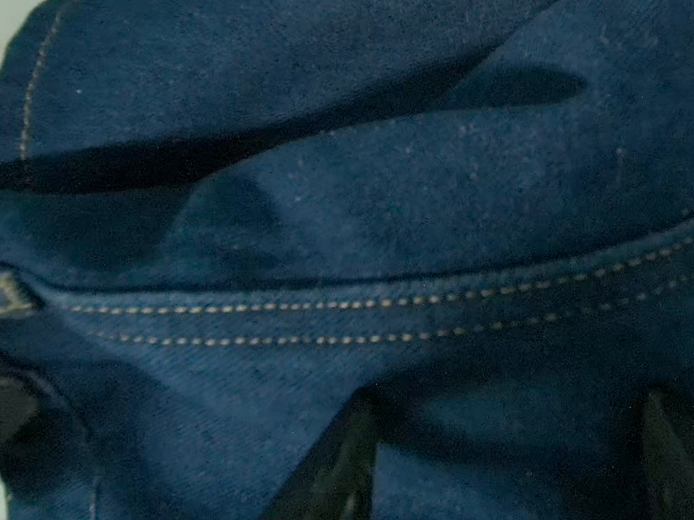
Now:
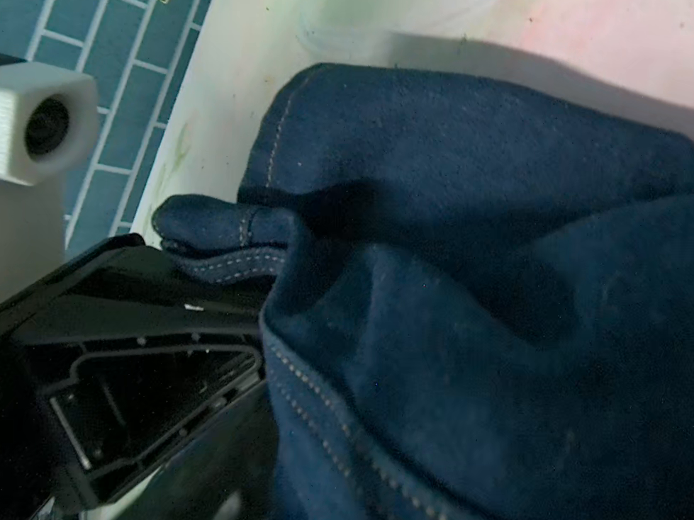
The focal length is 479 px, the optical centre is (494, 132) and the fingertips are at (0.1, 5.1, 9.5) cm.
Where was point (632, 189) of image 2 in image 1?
[545, 0]
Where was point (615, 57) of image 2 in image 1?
out of view
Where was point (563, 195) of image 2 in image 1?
[472, 31]
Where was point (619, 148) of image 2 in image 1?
out of view
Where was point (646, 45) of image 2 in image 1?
out of view
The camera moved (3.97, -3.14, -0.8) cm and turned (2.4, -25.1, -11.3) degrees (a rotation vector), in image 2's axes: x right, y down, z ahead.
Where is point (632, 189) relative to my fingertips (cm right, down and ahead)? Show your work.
In image 1: (545, 0)
Lens distortion: small
With the camera's turn undone = (545, 0) rotated by (-2.4, 25.1, 11.3) degrees = (810, 38)
Parallax in x = 810 - 632 = 178 px
Pixels from centre = 810 - 494 = 316 px
Depth = (focal length × move right - pixels from centre × move ahead) / parallax = (479 × 3.97 - 316 × (-0.8)) / 178 = (1901.63 - (-252.8)) / 178 = 2154.43 / 178 = 12.1 cm
Right of the camera = (x - centre x) × depth / focal length = (632 - 494) × 12.1 / 479 = 3.5 cm
Down from the camera = (y - centre y) × depth / focal length = (189 - 132) × 12.1 / 479 = 1.4 cm
Offset = (right, down, depth) - fingertips = (3.5, 1.4, 12.1) - (0.1, 5.1, 9.5) = (3.4, -3.7, 2.6) cm
Between the fingers? no
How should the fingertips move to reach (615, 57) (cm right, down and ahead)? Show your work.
In image 1: out of view, so can't triangulate
Depth by eye ≈ 14.0 cm
Right of the camera ≈ 3.5 cm
Down from the camera ≈ -2.0 cm
Offset = (right, down, depth) - fingertips = (3.5, -2.0, 14.0) - (0.1, 5.1, 9.5) = (3.4, -7.1, 4.5) cm
Between the fingers? no
